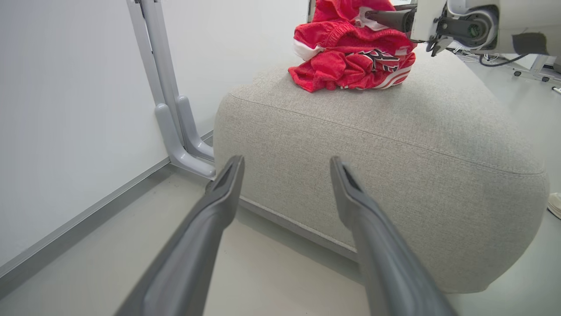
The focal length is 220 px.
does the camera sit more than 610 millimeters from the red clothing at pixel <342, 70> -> no
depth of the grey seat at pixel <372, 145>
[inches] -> 11.5 inches
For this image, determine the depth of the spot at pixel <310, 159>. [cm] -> 32.4 centimeters
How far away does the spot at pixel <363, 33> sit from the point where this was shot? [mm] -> 327 millimeters
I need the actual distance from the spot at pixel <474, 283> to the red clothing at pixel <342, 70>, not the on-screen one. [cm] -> 36.5 centimeters
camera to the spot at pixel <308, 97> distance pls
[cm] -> 34.7 centimeters
